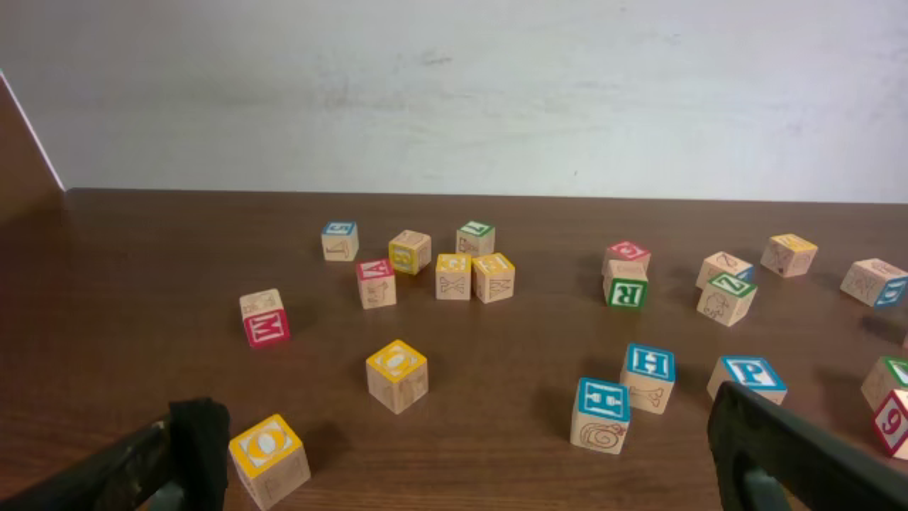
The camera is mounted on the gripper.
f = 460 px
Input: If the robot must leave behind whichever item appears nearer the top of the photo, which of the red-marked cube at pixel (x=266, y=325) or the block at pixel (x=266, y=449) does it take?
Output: The block
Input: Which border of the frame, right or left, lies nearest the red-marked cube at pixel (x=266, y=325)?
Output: Left
